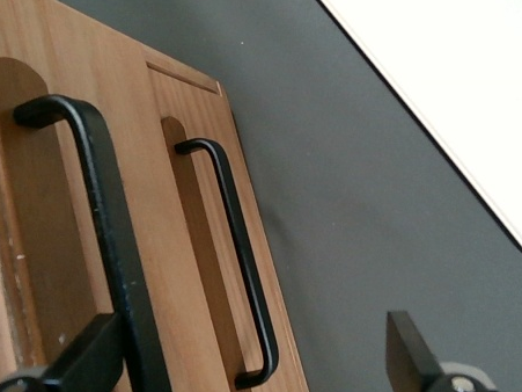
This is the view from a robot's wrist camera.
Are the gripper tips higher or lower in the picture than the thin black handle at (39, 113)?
Lower.

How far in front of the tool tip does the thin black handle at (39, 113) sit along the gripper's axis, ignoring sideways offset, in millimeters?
28mm.

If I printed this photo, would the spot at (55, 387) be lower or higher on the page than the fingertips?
Lower.

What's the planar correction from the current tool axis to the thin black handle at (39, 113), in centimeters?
Left by 8.4cm, then up by 7.1cm.

